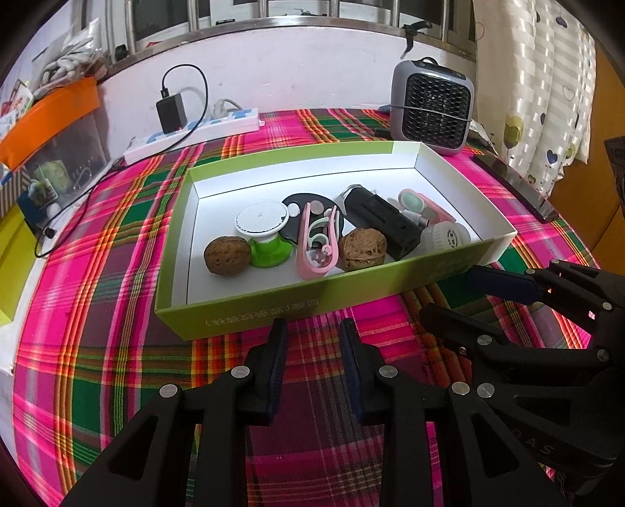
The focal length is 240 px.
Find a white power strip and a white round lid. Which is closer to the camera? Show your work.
White power strip: pixel (239, 122), depth ~ 32.1 cm
White round lid: pixel (261, 218), depth ~ 13.8 cm
Depths: 13.8 < 32.1
Closer to the camera: white round lid
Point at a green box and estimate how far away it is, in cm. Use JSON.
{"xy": [207, 189], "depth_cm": 20.2}
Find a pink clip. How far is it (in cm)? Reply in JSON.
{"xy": [326, 256], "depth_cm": 14.0}
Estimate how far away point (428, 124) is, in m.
0.254
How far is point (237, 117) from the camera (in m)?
0.322
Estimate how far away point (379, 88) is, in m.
0.409
